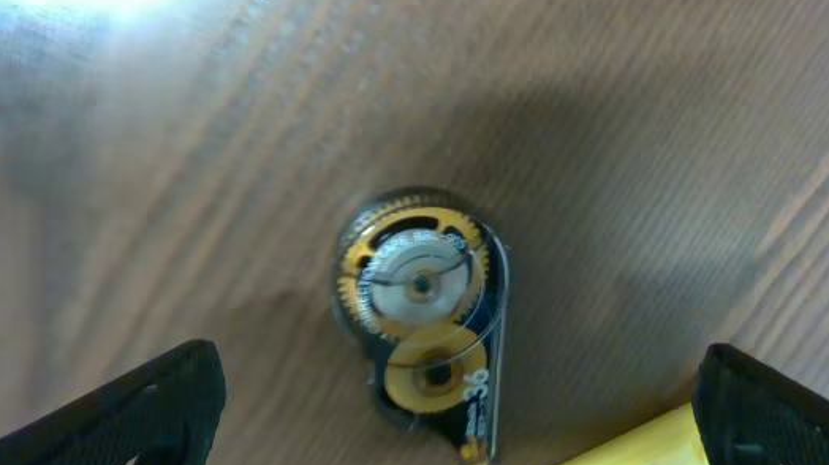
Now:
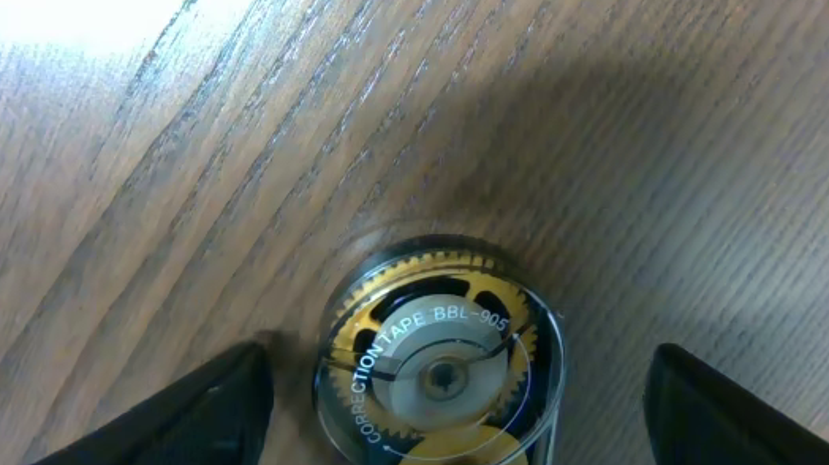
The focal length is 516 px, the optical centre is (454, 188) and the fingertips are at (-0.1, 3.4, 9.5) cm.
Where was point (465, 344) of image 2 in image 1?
[436, 258]
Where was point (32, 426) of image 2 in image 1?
[122, 335]
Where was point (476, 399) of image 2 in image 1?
[446, 302]
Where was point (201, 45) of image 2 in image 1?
[246, 52]
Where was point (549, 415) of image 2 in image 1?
[500, 318]
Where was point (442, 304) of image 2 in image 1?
[419, 230]
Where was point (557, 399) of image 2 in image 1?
[505, 306]
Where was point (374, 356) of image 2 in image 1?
[372, 268]
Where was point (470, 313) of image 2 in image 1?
[439, 236]
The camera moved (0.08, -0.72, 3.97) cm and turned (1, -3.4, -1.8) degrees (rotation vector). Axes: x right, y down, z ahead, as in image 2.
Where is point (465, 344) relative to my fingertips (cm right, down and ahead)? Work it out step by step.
Match in image 1: (436, 258)
Lens distortion: small
With the camera's turn undone = (436, 258) rotated by (-1, 3.4, 1.8) degrees = (464, 267)
Parallax in y = 267 − 344 = -77 px
Pixels from centre = 267 − 188 = 79 px
Depth = (focal length × move down − pixels from centre × move ahead) ÷ parallax = (516 × (-0.72) − 79 × 3.97) ÷ (-77) = (-371.52 − 313.63) ÷ (-77) = -685.15 ÷ (-77) = 8.9 cm
Right of the camera = (x − centre x) × depth ÷ focal length = (465 − 454) × 8.9 ÷ 516 = 0.2 cm
Down from the camera = (y − centre y) × depth ÷ focal length = (344 − 188) × 8.9 ÷ 516 = 2.7 cm
Offset = (right, down, depth) − fingertips = (0.2, 2.7, 8.9) − (-0.1, 3.4, 9.5) = (0.3, -0.7, -0.6) cm
Between the fingers? yes
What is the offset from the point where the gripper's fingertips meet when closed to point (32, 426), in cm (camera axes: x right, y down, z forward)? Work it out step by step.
Match in image 1: (122, 335)
Lens distortion: small
With the camera's turn undone = (122, 335) rotated by (-1, 3.4, 1.8) degrees = (158, 330)
Parallax in x = 158 − 32 = 126 px
Pixels from centre = 158 − 454 = -296 px
Depth = (focal length × move right − pixels from centre × move ahead) ÷ parallax = (516 × 0.08 − (-296) × 3.97) ÷ 126 = (41.28 − (-1175.12)) ÷ 126 = 1216.4 ÷ 126 = 9.7 cm
Right of the camera = (x − centre x) × depth ÷ focal length = (32 − 454) × 9.7 ÷ 516 = -7.9 cm
Down from the camera = (y − centre y) × depth ÷ focal length = (426 − 188) × 9.7 ÷ 516 = 4.5 cm
Offset = (right, down, depth) − fingertips = (-7.9, 4.5, 9.7) − (-0.1, 3.4, 9.5) = (-7.8, 1.1, 0.2) cm
Between the fingers? no
